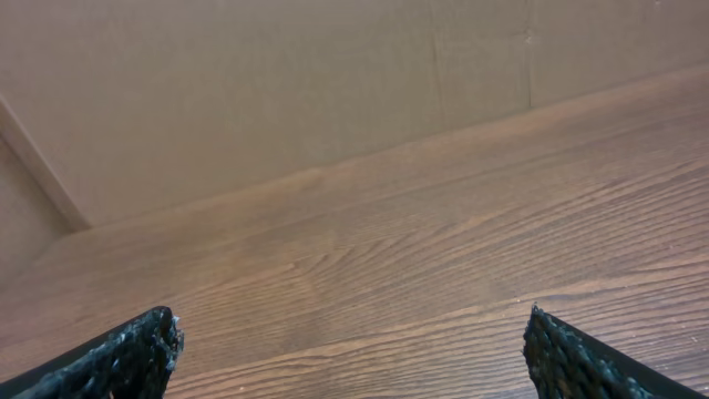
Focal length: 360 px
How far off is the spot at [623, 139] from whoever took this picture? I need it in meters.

about 0.45 m

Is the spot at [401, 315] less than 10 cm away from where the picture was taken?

no

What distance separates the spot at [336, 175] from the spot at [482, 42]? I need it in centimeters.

about 31 cm

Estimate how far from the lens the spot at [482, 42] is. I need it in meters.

about 0.56 m

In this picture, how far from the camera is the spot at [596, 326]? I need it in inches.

about 10 in

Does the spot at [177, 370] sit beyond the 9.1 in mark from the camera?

yes

